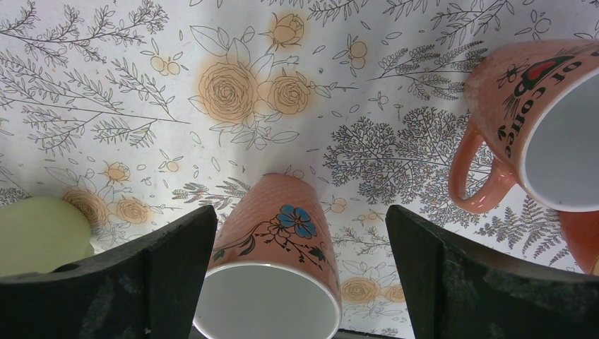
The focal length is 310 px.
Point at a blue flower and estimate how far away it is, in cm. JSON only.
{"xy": [294, 218], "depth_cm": 17.2}
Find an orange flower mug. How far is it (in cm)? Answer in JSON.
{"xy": [531, 86], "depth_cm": 12.4}
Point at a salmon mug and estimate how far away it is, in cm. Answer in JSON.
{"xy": [271, 293], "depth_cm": 16.5}
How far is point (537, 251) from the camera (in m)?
0.262
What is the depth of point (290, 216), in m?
0.172
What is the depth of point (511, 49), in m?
0.164
